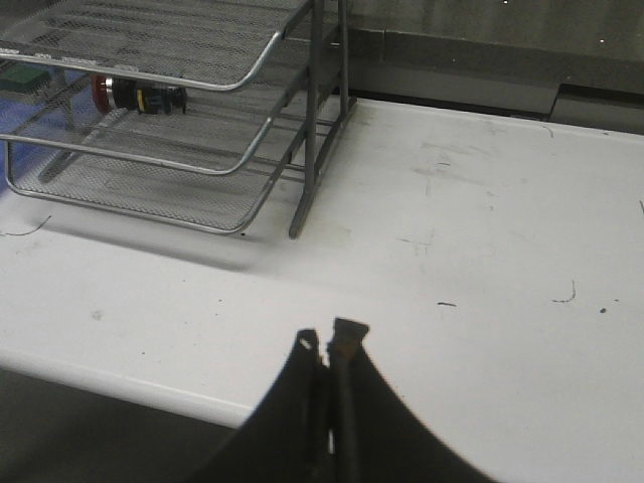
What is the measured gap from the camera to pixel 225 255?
1.500 ft

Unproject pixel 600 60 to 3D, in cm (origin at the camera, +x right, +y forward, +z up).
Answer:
(32.2, 57.2, 19.3)

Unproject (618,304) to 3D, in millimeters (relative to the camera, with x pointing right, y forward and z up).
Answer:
(253, 423, -63)

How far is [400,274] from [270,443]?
383 millimetres

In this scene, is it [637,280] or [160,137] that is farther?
[160,137]

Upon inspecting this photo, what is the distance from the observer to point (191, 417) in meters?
0.351

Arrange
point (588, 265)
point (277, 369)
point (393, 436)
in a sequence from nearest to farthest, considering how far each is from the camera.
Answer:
point (393, 436)
point (277, 369)
point (588, 265)

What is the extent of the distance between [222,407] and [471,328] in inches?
7.97

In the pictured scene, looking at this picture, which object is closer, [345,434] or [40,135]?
[345,434]

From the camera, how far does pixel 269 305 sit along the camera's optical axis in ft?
1.361

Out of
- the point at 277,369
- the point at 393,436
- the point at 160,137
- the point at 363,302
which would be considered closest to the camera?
the point at 393,436

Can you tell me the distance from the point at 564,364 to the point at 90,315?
1.220 feet

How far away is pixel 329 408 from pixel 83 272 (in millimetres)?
400

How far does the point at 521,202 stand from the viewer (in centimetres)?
52.4

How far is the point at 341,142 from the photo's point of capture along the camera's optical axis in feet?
1.982

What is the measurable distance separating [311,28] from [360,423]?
1.337 feet

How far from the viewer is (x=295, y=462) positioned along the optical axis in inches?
2.57

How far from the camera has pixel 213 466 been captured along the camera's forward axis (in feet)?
0.212

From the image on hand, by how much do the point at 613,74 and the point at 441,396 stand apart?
0.451 m

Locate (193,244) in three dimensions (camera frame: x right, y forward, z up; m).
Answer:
(-0.118, 0.466, -0.013)

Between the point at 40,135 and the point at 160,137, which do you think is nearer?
the point at 40,135

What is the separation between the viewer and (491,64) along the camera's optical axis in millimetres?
605

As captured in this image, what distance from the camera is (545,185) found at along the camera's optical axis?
54.7cm
